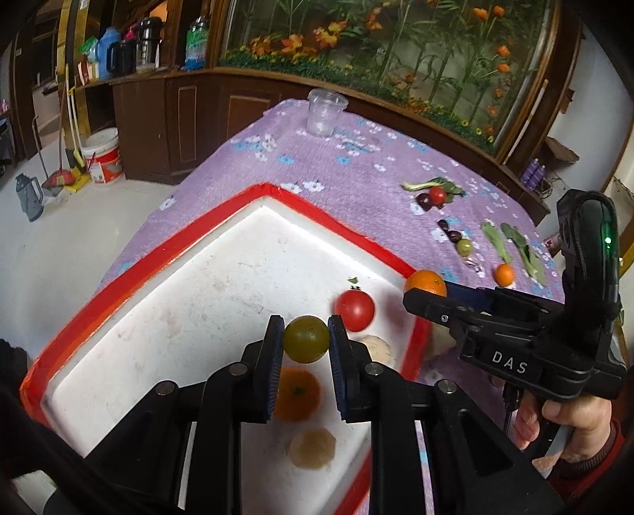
what's the real distance point [470, 366] to the pale peeled fruit @ [312, 448]
A. 54.0 cm B. 31.7 cm C. 91.9 cm D. 18.6 cm
D.
what's the real distance point [259, 75] to the red tomato @ [355, 310]
A. 263.3 cm B. 127.0 cm
B.
what's the real distance point [370, 382] to the small green round fruit @ [306, 339]
A. 4.1 cm B. 1.8 cm C. 2.7 cm D. 1.2 cm
A.
what's the real distance point [220, 223] to point [180, 201]
A. 4.8 cm B. 7.7 cm C. 12.4 cm
B.
what's the real distance point [194, 111] to point [263, 208]
A. 127.3 cm B. 200.7 cm C. 80.7 cm
A.
Which is nearest the camera out of the small green round fruit @ [306, 339] and the red tomato @ [355, 310]?
A. the red tomato B. the small green round fruit
B.
Depth to the pale peeled fruit @ [312, 448], please.
A. 2.5 cm B. 10.8 cm C. 5.2 cm
B.
Relative to the camera, is point [370, 382] nearer than point [263, 208]?
A. No B. Yes
B.
